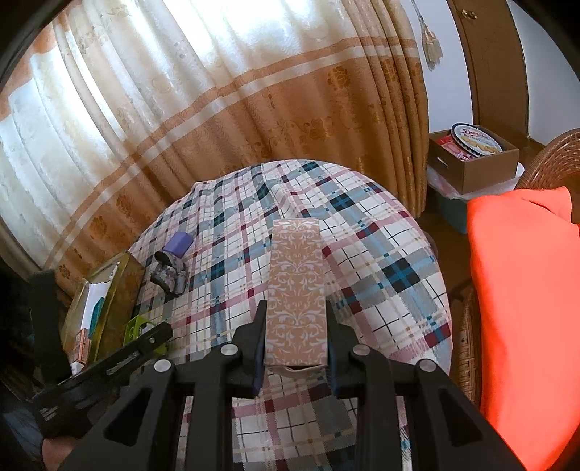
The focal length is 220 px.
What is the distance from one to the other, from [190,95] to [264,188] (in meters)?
0.377

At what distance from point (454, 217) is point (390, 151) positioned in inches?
14.90

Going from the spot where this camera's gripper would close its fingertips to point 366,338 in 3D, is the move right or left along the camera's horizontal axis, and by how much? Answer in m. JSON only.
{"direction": "right", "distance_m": 0.047}

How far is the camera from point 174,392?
58 mm

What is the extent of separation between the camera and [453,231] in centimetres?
73.0

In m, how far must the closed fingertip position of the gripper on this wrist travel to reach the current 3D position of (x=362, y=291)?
0.057

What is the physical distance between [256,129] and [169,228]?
1.178ft

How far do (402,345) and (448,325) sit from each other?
0.035m

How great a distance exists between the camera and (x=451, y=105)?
0.670 meters

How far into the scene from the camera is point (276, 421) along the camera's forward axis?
0.117 m

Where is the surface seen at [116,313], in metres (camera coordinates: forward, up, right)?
(0.232, -0.090, -0.249)

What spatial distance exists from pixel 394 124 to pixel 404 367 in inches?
28.07

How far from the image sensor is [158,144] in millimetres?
484

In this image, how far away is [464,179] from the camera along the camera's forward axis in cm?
57.3

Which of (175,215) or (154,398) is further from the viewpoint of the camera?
(175,215)

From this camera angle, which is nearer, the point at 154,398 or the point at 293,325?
the point at 154,398

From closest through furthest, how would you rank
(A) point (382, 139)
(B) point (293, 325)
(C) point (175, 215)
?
1. (B) point (293, 325)
2. (C) point (175, 215)
3. (A) point (382, 139)

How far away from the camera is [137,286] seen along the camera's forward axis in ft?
0.976

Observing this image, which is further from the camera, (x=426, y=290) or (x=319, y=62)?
(x=319, y=62)

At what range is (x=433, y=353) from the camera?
10.6 centimetres

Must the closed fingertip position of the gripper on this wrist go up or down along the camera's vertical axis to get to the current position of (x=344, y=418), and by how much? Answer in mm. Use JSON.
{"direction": "down", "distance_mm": 64}

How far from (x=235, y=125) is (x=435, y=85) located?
85.7 centimetres

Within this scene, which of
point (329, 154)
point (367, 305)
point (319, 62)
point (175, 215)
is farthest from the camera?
point (329, 154)

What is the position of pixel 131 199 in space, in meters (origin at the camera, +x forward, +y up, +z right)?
(0.580, 0.166, -0.533)

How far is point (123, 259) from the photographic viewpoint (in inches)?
11.15

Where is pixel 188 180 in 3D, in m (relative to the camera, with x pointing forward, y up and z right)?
(0.579, 0.201, -0.305)

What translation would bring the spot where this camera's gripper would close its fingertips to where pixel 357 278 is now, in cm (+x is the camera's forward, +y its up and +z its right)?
(3.6, 1.4, 4.8)
